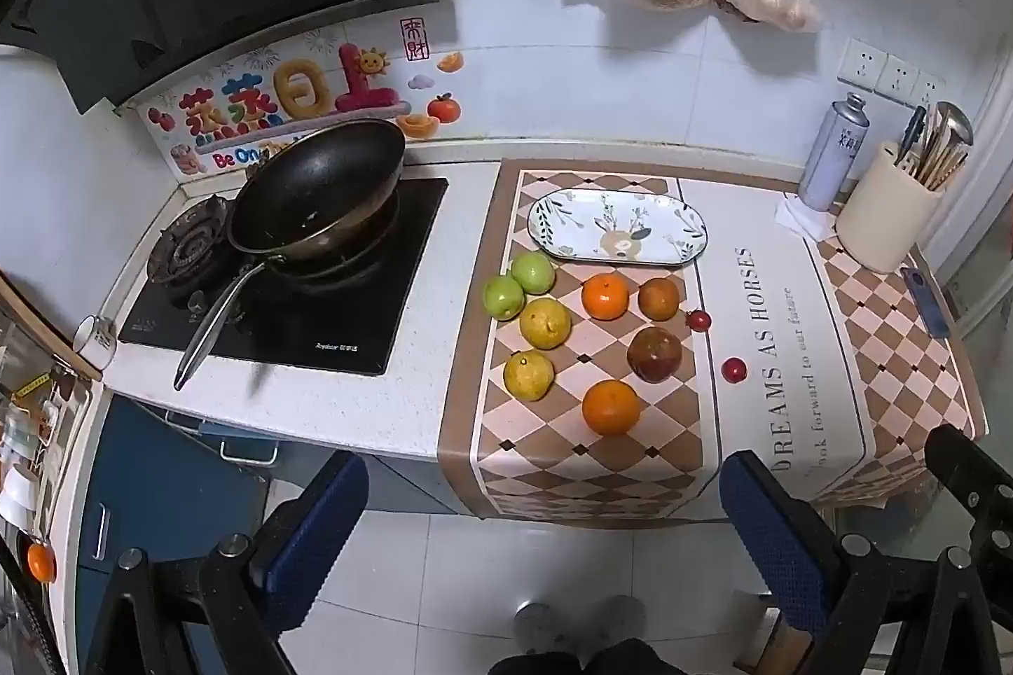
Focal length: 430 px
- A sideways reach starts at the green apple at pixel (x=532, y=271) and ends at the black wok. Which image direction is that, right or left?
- Left
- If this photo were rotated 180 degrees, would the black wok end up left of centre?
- No
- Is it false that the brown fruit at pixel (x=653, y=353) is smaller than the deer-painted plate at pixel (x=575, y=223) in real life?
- No
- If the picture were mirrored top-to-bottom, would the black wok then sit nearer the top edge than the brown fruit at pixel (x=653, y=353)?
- No
